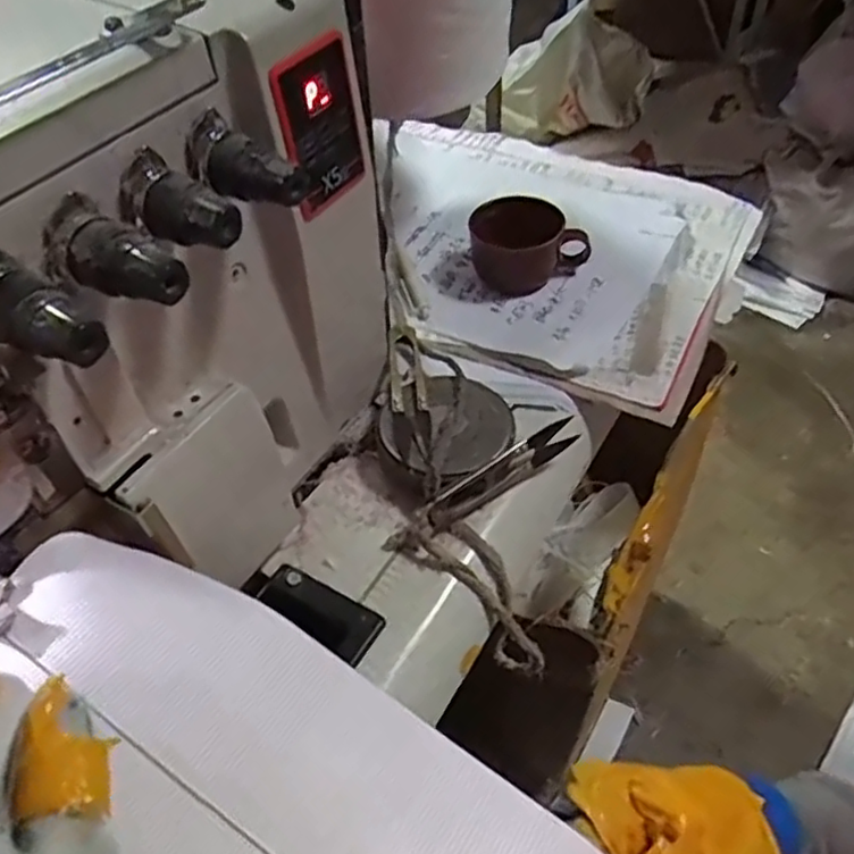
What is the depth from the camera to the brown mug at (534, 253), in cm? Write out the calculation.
Opposite edges: (470, 246), (590, 246)
Actual size across the line of sight ≈ 8.4 cm
Size in the image = 590 - 470 = 120 px
Focal length ≈ 740 px
Distance from the camera = focal length * actual size / size in the image = 740 * 8.4 / 120 = 51.8 cm
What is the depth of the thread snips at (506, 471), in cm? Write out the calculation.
Opposite edges: (425, 514), (572, 419)
Actual size across the line of sight ≈ 9.6 cm
Size in the image = sqrt((572 - 425)^2 + (514 - 419)^2) = 175 px
Distance from the camera = focal length * actual size / size in the image = 740 * 9.6 / 175 = 40.6 cm
